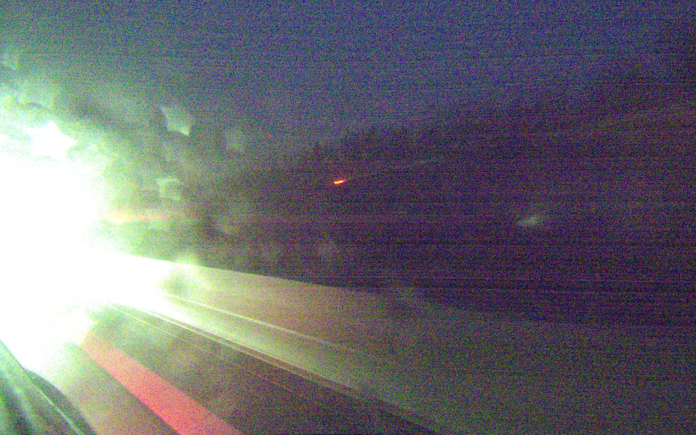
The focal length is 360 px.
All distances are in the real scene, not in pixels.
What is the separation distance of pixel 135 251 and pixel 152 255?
0.76 metres

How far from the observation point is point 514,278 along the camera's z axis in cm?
300

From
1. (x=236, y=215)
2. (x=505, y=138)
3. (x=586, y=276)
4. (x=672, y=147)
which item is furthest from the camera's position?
(x=236, y=215)

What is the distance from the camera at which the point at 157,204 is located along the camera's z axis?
132 ft

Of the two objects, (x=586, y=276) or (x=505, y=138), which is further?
(x=505, y=138)

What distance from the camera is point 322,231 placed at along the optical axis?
552 centimetres

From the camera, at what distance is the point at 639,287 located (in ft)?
8.07

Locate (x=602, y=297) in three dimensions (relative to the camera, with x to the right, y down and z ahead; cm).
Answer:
(185, 56, 257)

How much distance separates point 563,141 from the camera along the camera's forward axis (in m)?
29.5

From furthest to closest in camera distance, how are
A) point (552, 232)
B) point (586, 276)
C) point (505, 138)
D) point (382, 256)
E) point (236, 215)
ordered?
point (236, 215)
point (505, 138)
point (382, 256)
point (552, 232)
point (586, 276)

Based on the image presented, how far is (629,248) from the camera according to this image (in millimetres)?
2975

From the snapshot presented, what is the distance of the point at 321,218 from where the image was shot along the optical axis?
19.3 ft

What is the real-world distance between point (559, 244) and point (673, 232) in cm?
85

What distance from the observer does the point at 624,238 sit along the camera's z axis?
3.14 metres

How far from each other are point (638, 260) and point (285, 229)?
4.69 meters

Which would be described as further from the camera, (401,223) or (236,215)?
(236,215)

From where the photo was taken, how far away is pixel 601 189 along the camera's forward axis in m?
21.5

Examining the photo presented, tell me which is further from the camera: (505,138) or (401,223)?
(505,138)

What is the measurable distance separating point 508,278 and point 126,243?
9.21 metres

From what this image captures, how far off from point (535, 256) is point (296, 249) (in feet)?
10.4

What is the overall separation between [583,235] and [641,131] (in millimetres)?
28508

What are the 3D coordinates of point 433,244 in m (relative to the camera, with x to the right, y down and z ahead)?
(1.02, 0.31, 4.06)

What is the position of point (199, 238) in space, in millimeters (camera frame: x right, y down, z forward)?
(-2971, 444, 7536)
